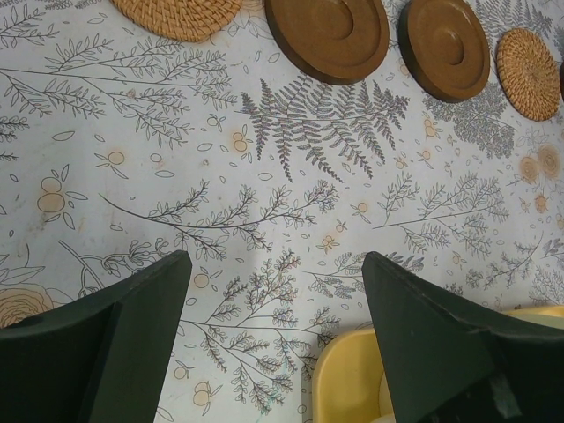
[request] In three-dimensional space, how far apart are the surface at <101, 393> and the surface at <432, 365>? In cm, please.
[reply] 7.8cm
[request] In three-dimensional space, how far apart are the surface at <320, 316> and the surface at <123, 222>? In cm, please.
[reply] 14.3cm
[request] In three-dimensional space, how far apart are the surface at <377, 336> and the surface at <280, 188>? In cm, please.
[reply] 13.5cm
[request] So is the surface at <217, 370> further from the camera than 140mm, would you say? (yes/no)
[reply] yes
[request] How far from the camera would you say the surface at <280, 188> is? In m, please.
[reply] 0.243m
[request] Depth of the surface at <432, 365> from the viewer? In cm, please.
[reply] 8.4cm
